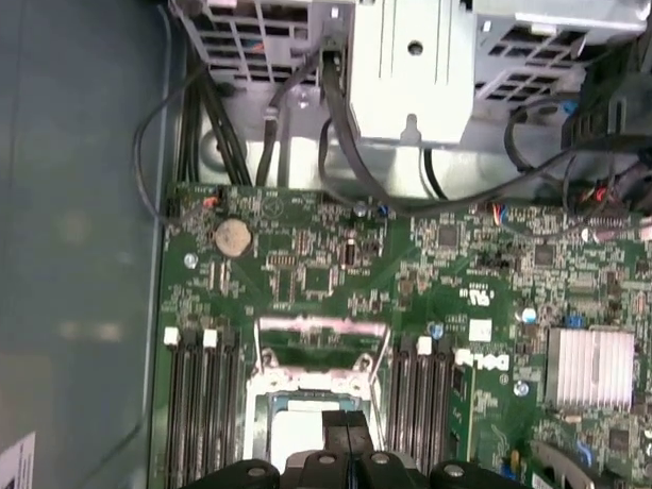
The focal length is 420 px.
If I'm looking through this camera, how far away is the green motherboard seen at (322, 271) in centimetres? 24.1 cm
So how much further back is the surface at (472, 148) than the surface at (364, 472), then in centimetres? 16.0 cm
distance camera the surface at (439, 251)
Use centimetres. 24.5 cm
I'm wondering how far the surface at (364, 472) is from the green motherboard seen at (322, 271). Use centimetres. 14.6 cm
How much further from the lens than the surface at (99, 283) is the surface at (311, 350) in centimetres? 6.8 cm
Could you estimate how far the surface at (327, 250) is from the camera in centimetres? 24.2 cm
More than 10 cm between the camera and the surface at (185, 148)? Yes
